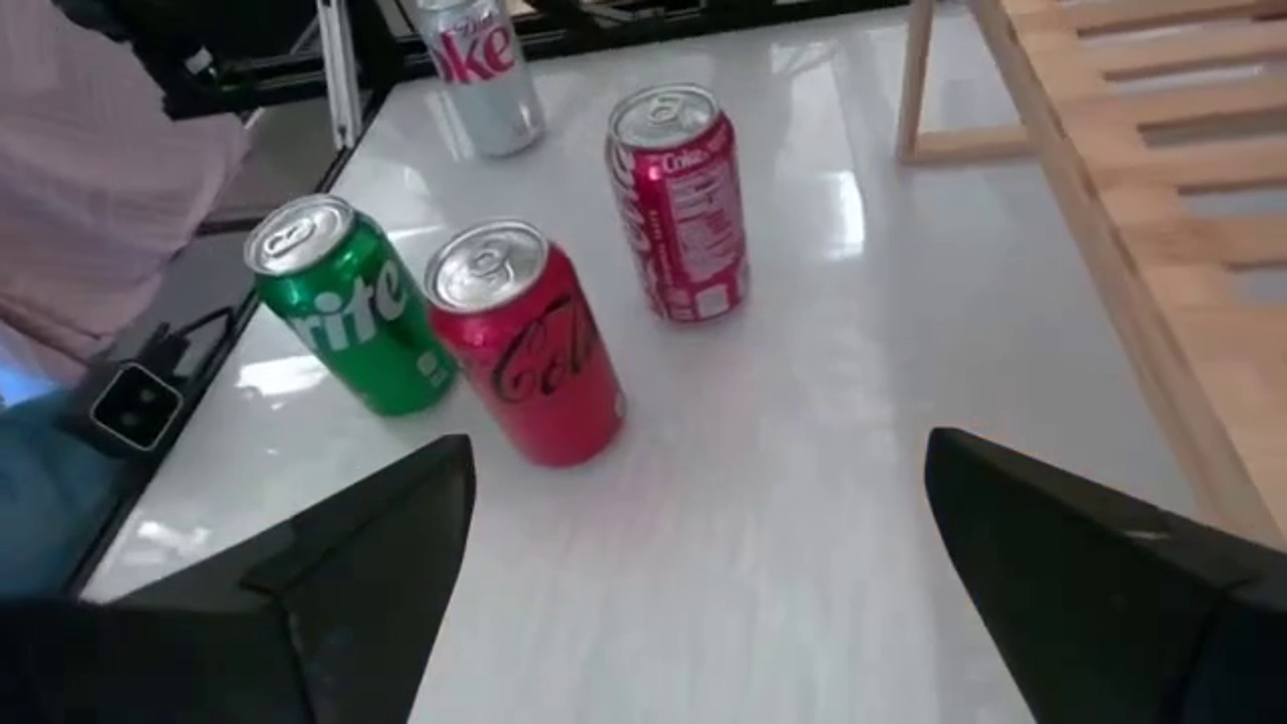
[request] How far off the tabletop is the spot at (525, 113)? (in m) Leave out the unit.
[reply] 0.033
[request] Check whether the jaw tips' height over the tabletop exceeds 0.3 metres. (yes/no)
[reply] no
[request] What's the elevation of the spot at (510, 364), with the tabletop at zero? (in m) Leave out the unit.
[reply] 0.095
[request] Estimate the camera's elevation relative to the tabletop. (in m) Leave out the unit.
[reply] 0.292
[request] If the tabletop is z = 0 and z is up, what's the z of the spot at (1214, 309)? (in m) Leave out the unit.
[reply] 0.169
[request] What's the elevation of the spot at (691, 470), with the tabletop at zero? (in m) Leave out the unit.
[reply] 0.000
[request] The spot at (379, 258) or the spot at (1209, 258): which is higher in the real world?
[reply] spot at (1209, 258)
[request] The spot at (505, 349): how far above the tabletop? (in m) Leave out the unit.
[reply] 0.104
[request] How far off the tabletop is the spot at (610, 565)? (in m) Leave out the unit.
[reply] 0.000
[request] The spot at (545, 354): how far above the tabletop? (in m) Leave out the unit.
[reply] 0.093
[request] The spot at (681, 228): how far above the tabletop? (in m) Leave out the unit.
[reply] 0.080
